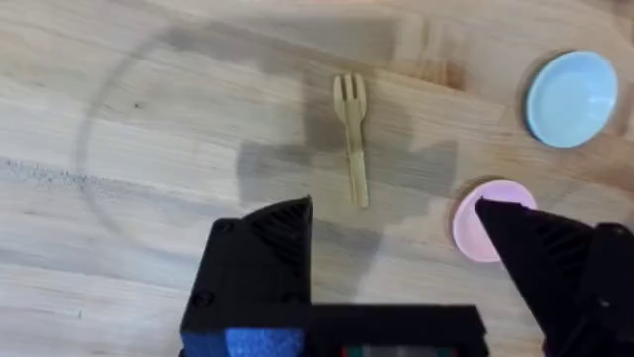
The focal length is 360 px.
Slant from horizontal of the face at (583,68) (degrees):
22
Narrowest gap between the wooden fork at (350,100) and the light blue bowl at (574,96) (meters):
0.135
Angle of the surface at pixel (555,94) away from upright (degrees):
89
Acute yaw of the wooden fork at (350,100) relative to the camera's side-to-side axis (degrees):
87
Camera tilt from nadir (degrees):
17
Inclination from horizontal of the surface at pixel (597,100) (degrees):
21
